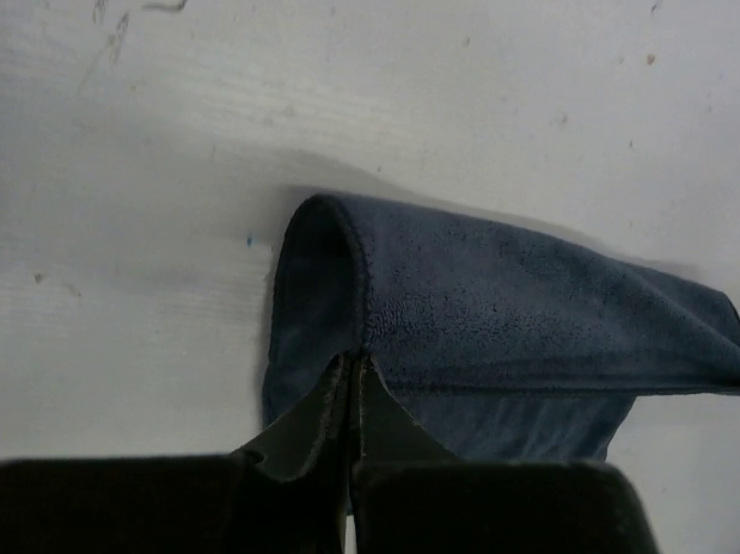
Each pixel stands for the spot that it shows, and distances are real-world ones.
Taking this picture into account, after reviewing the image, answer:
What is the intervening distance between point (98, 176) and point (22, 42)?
0.045 metres

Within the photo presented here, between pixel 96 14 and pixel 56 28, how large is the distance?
1.3 centimetres

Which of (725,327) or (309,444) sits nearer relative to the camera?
(309,444)

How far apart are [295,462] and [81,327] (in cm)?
15.6

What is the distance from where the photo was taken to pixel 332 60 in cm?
19.4

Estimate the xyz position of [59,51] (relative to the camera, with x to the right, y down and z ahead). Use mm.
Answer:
(-104, -75, 157)

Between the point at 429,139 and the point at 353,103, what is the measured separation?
42mm

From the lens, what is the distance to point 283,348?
0.220 m

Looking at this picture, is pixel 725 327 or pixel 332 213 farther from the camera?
pixel 725 327

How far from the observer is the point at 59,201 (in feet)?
0.558

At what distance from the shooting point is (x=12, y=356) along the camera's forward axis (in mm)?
179

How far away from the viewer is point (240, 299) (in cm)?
20.9

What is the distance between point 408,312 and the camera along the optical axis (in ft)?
0.579

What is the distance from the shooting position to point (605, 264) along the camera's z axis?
242mm

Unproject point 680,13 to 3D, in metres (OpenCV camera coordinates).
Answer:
(0.179, -0.152, 0.263)

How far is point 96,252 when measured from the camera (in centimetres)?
18.0

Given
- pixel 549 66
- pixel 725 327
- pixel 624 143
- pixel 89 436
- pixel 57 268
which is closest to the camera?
pixel 57 268

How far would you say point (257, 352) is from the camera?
22.0 centimetres

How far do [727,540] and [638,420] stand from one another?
337mm

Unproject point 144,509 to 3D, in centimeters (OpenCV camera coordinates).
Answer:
(-1.5, 1.6, 3.1)

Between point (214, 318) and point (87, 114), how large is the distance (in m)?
0.091

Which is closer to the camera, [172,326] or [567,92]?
[172,326]

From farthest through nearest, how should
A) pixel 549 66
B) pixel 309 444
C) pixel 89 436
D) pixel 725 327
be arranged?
pixel 725 327 → pixel 549 66 → pixel 89 436 → pixel 309 444
